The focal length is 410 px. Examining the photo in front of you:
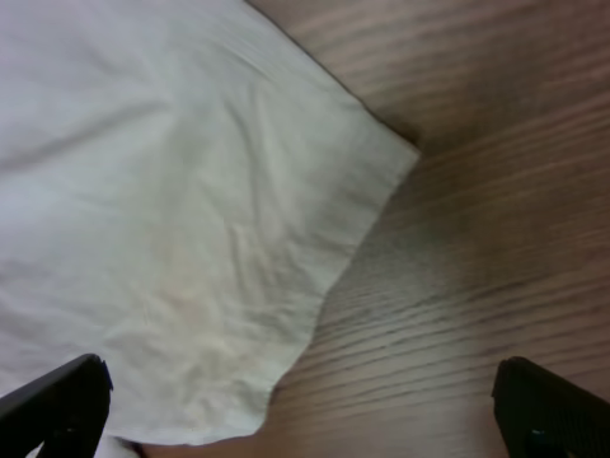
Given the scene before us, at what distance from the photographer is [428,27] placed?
0.638 feet

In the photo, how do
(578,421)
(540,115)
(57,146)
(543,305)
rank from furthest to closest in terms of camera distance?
(57,146)
(543,305)
(540,115)
(578,421)

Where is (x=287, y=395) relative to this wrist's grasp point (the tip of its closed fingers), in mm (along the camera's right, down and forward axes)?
(-11, 81, 193)

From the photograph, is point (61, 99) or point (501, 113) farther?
point (61, 99)

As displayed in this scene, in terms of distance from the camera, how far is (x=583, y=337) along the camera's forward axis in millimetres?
231

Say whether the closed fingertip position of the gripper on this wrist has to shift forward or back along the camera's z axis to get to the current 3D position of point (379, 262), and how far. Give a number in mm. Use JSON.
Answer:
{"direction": "forward", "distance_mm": 146}

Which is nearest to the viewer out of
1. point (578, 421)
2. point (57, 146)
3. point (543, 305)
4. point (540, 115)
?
point (578, 421)

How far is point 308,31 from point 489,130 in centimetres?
10.3

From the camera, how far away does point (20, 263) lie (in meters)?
0.295

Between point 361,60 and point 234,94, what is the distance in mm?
70

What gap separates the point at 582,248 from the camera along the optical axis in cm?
21.5

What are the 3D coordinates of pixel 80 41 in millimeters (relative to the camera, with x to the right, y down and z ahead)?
(-127, -106, 230)

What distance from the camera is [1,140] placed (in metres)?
0.262

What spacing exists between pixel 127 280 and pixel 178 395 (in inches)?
3.82

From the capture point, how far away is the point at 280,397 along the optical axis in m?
0.290

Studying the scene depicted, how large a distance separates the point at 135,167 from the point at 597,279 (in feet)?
0.883

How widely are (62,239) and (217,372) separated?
0.141 m

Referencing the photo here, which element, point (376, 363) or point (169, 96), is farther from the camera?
point (376, 363)

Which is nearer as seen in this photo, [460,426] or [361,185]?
[361,185]

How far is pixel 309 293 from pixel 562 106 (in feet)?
0.546

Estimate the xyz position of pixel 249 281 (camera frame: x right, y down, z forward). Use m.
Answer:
(-0.035, 0.033, 0.262)

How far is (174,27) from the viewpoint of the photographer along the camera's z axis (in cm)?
21.8

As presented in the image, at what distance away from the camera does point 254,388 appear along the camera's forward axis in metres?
0.292

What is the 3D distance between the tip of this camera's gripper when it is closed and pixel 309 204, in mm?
150

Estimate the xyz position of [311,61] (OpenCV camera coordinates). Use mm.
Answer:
(4, -85, 210)

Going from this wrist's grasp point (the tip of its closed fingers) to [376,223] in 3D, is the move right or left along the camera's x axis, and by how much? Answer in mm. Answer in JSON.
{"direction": "right", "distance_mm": 41}

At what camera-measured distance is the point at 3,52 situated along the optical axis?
0.242 m
